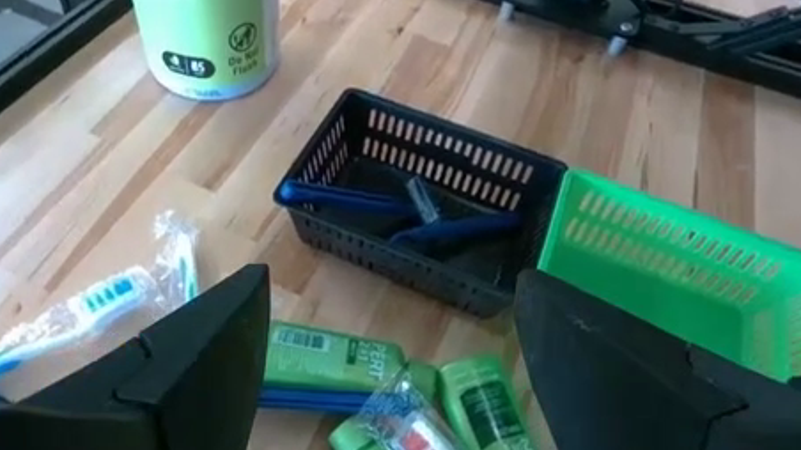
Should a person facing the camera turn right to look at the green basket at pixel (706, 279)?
No
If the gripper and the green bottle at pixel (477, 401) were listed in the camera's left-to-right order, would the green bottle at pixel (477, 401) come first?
No
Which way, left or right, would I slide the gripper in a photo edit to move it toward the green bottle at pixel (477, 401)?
Right
